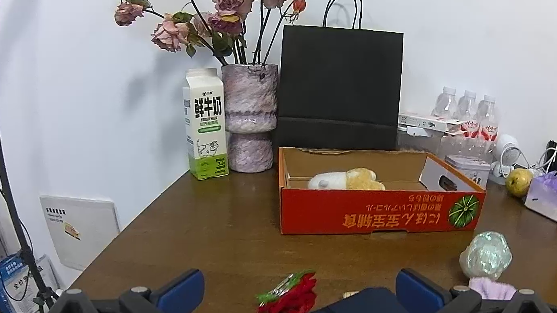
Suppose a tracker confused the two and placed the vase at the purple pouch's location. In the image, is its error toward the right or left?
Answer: right
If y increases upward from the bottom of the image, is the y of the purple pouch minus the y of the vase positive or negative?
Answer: negative
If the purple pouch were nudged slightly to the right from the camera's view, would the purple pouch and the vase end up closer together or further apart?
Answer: further apart
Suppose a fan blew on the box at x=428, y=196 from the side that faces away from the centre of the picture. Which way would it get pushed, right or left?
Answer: left
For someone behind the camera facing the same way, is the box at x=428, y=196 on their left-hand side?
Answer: no
